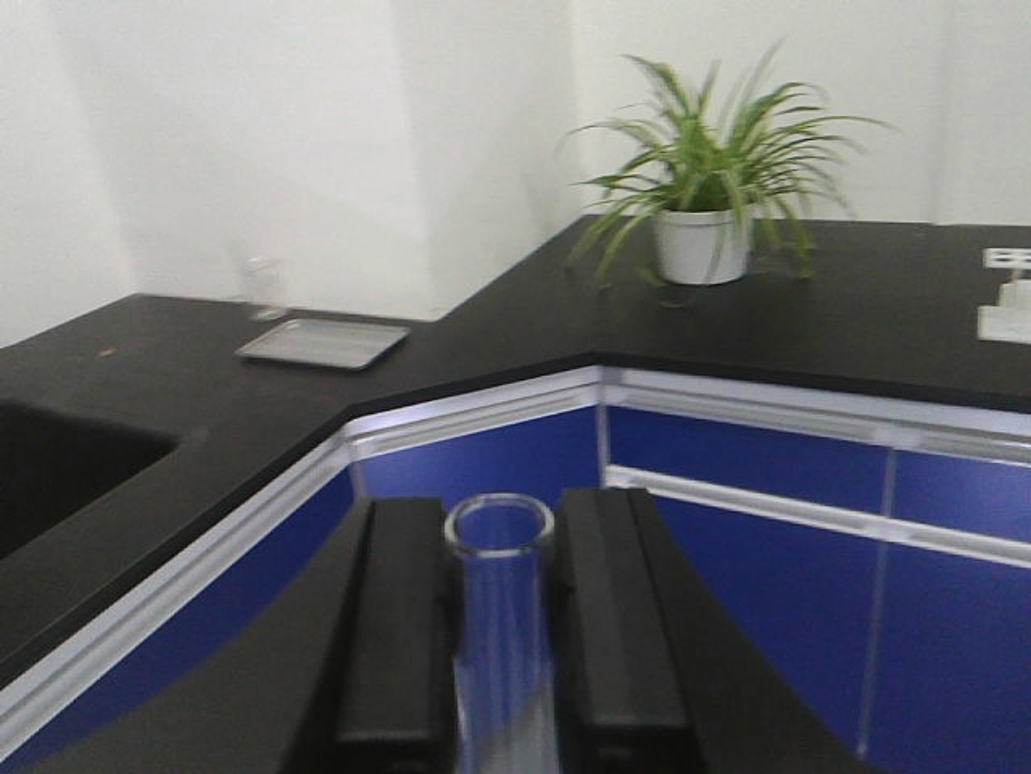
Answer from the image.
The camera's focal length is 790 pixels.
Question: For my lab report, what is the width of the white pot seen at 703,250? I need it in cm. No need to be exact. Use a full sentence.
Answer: To fit around the white pot seen at 703,250, the fingers should spread 14 centimetres.

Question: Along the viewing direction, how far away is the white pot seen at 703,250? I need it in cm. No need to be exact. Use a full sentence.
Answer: The depth of the white pot seen at 703,250 is 128 centimetres.

